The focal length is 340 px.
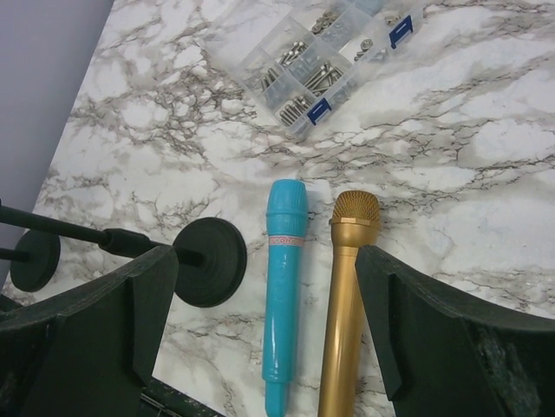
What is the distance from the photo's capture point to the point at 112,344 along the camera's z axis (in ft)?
0.305

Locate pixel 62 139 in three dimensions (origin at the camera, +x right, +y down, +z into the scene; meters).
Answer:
(-0.413, -0.134, 0.638)

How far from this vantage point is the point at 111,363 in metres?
0.092

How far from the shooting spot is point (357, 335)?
30.4 cm

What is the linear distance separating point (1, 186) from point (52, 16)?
33.7 centimetres

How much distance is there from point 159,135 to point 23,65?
13.14 inches

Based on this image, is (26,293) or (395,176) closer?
(395,176)

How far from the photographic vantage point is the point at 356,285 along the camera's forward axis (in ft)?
1.015

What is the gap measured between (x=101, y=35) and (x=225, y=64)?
408mm

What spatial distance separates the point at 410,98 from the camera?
367 mm

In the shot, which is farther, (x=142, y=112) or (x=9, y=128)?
(x=9, y=128)

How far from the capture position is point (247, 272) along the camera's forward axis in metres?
0.395

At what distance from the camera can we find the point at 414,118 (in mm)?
359

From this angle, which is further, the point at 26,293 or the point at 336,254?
the point at 26,293

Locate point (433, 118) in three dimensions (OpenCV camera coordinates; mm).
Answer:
(159, -95, 351)

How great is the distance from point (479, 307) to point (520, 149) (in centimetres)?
30.0

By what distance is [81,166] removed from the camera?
1.934 ft

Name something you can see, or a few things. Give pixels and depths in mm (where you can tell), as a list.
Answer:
- clear parts box [325,61]
- blue microphone [282,287]: 336 mm
- gold microphone [347,295]: 308 mm
